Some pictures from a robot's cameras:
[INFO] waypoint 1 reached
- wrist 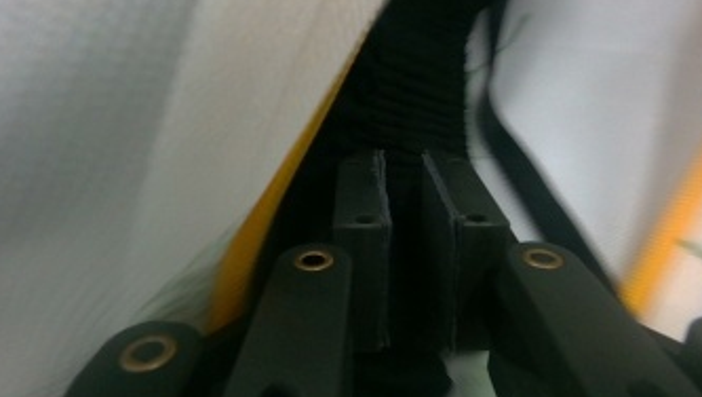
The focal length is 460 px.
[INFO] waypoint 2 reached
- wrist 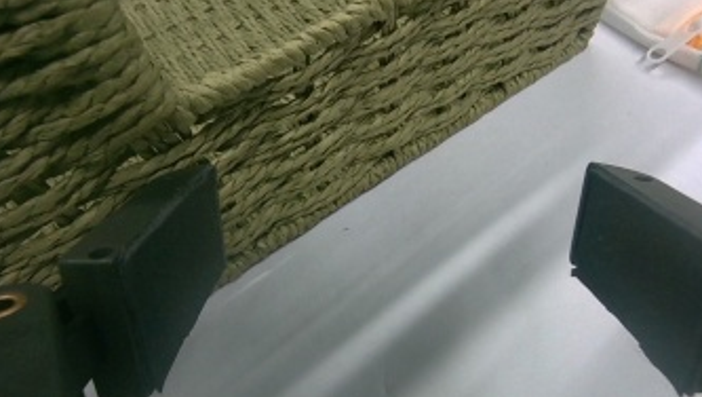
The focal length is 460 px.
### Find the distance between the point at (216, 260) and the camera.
around 9.3 cm

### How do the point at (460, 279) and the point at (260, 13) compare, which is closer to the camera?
the point at (460, 279)

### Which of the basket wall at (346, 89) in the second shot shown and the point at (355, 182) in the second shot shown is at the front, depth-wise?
the basket wall at (346, 89) in the second shot shown

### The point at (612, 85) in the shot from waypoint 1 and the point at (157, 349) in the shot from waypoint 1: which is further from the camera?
the point at (612, 85) in the shot from waypoint 1

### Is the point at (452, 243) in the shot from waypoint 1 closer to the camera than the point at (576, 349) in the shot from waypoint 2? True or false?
true

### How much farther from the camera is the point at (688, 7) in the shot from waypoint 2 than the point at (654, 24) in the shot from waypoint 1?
4.4 cm

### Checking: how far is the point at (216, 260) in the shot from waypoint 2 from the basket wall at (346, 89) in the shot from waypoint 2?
around 5.5 cm

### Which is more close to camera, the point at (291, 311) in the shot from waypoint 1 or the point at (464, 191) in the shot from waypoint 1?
the point at (291, 311) in the shot from waypoint 1

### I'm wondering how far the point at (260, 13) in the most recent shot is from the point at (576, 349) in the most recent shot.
around 19.4 cm

